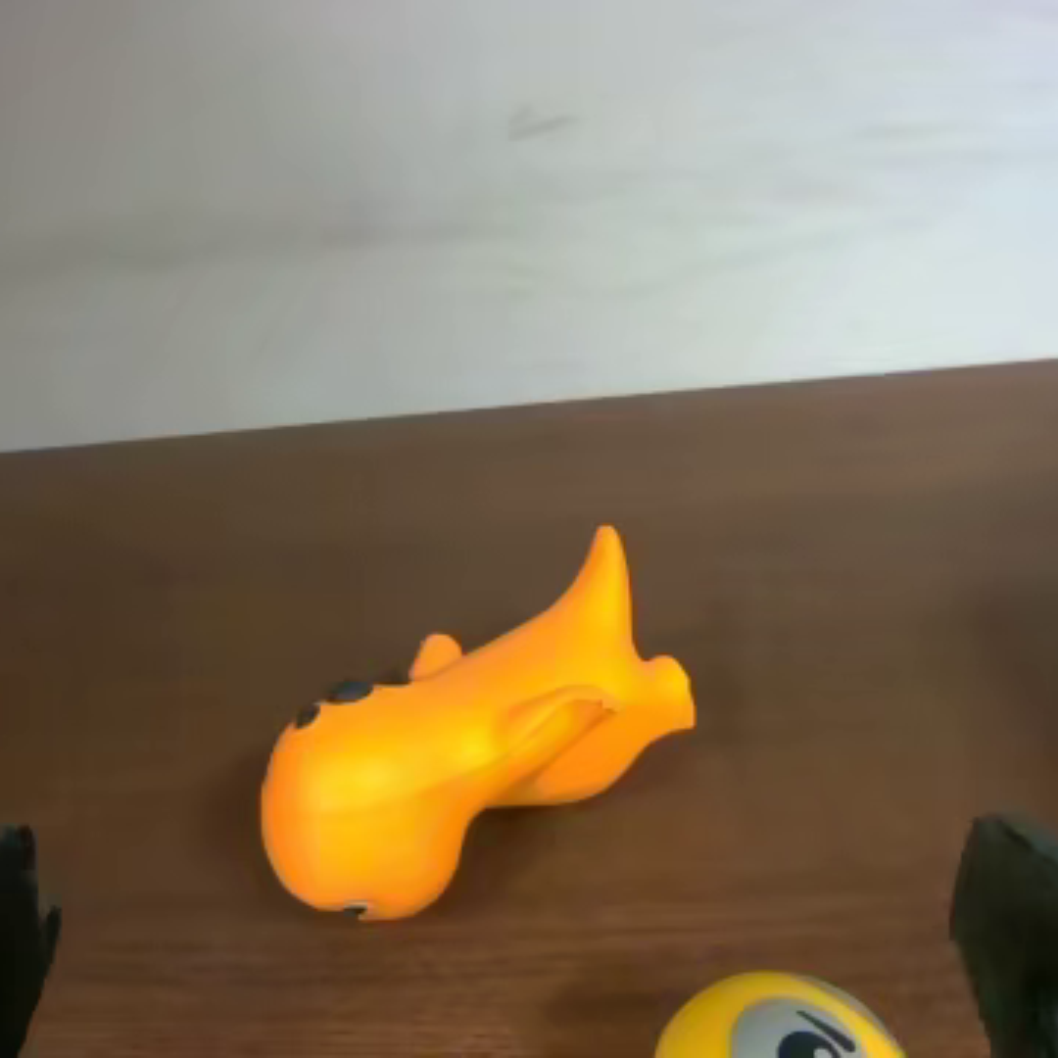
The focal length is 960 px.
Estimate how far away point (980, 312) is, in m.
0.578
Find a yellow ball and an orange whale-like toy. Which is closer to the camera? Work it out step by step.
Yellow ball: pixel (765, 1015), depth ≈ 19.4 cm
Orange whale-like toy: pixel (518, 721), depth ≈ 28.2 cm
Depths: 19.4 < 28.2
Closer: yellow ball
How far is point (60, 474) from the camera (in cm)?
63.1
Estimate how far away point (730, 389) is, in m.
0.609
